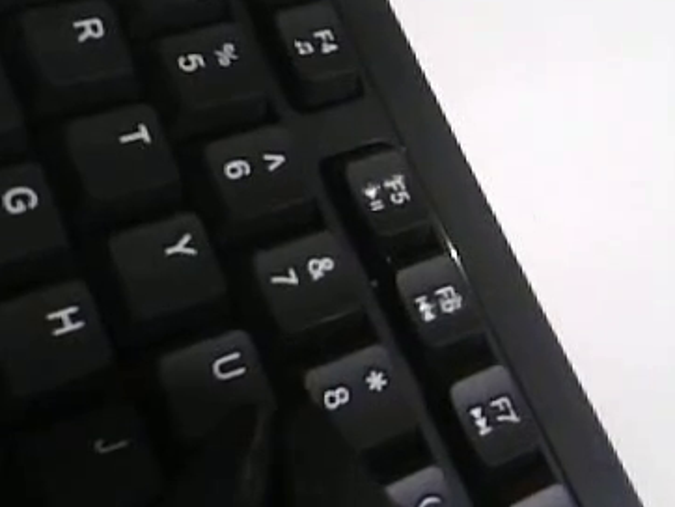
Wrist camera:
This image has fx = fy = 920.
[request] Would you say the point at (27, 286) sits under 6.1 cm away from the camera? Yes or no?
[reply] No.
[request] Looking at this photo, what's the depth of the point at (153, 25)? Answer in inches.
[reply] The point at (153, 25) lies at roughly 5.8 in from the camera.
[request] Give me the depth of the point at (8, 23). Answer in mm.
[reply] The z-distance from the camera to the point at (8, 23) is 138 mm.
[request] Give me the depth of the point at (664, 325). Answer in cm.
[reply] Relative to the camera, the point at (664, 325) sits at a depth of 19.1 cm.
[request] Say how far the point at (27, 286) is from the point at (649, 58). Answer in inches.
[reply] In the real scene, the point at (27, 286) and the point at (649, 58) are separated by 6.0 in, point to point.
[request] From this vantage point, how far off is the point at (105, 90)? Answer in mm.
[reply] The camera sees the point at (105, 90) at a depth of 140 mm.
